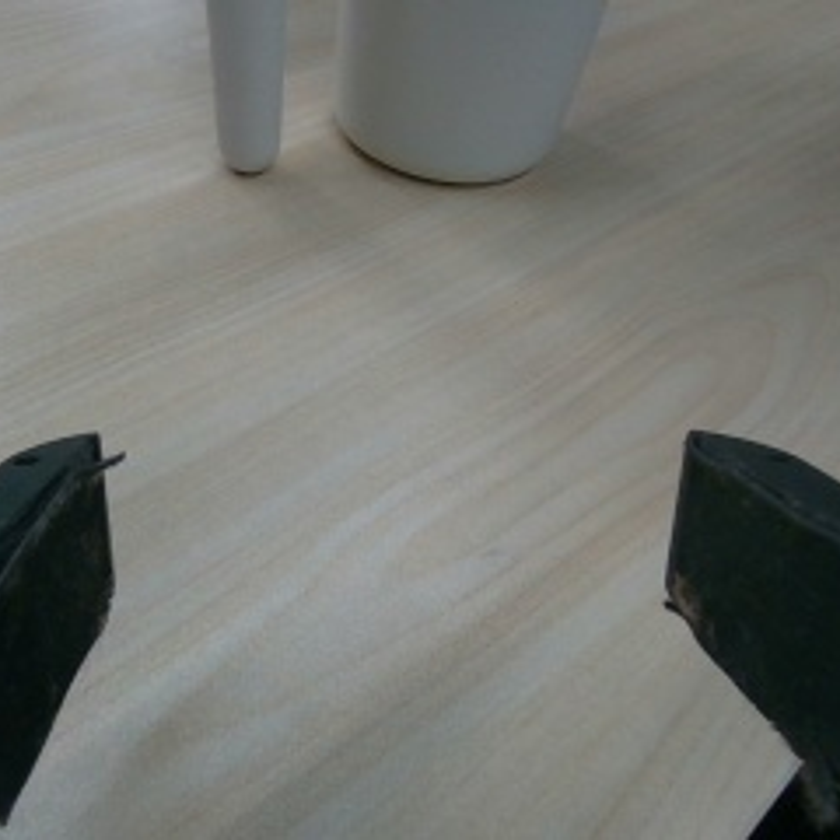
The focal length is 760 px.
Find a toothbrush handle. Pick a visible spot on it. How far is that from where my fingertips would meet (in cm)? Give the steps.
Where the fingertips would meet: pixel (401, 463), depth ≈ 11.2 cm
Toothbrush handle: pixel (257, 82), depth ≈ 19.3 cm
Forward = object depth - fingertip depth = 19.3 - 11.2 = 8.1 cm
Right of the fingertips ≈ -2.9 cm
Down from the fingertips ≈ -9.2 cm
Straight-line distance = sqrt(forward^2 + right^2 + down^2) = sqrt(8.1^2 + (-2.9)^2 + (-9.2)^2) = 12.6 cm
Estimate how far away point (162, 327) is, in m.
0.171
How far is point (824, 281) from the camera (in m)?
0.209
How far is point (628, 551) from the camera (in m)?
0.145
